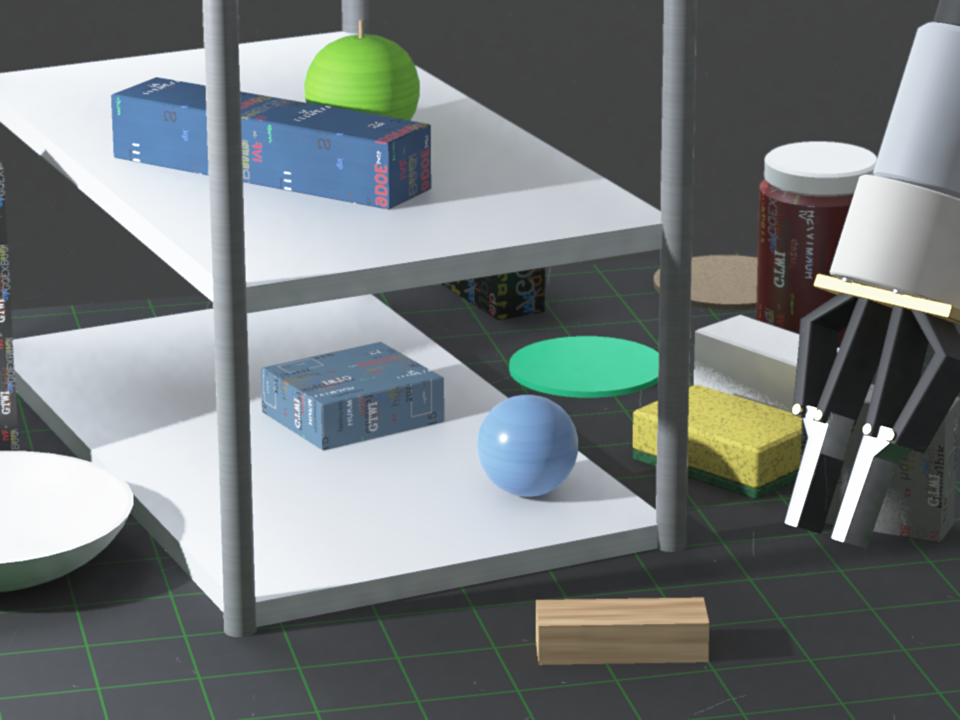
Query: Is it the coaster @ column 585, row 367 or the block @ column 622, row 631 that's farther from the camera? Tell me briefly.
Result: That's the coaster.
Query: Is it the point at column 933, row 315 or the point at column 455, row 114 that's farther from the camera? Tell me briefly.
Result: That's the point at column 455, row 114.
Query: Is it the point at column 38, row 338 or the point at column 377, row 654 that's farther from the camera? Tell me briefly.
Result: That's the point at column 38, row 338.
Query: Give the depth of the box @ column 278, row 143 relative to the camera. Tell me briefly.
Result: Around 182 cm.
